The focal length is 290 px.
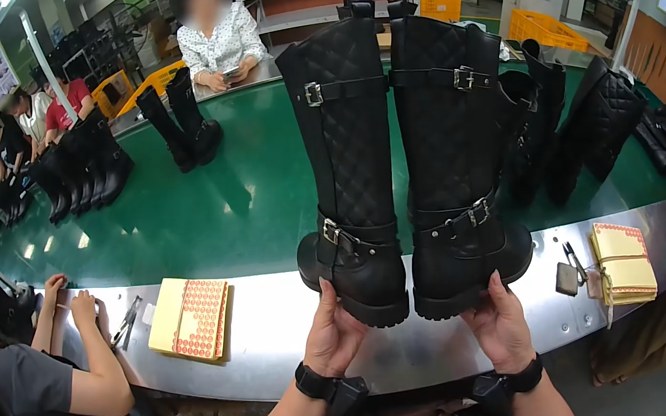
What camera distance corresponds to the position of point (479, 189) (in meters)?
0.281

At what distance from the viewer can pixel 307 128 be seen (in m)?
0.317

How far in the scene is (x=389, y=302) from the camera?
290 mm

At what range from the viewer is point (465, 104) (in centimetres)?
25.1

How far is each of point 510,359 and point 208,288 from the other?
0.525 metres

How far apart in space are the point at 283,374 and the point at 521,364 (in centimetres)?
36.2

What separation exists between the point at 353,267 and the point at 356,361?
27.3cm

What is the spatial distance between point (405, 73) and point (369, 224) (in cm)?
14.9

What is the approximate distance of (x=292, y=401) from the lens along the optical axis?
1.045ft

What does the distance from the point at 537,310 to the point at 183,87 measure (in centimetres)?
97.5

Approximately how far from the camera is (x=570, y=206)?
22.17 inches

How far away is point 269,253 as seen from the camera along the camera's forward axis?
0.608m

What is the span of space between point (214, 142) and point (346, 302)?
735mm

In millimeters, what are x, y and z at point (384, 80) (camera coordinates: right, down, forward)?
(43, -111, 234)

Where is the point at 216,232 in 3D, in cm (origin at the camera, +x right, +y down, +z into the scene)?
(-28.3, 5.6, 66.5)

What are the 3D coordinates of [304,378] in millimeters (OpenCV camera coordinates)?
(-41, 210, 320)

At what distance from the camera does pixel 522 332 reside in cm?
26.6

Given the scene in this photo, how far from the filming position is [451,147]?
0.261 metres
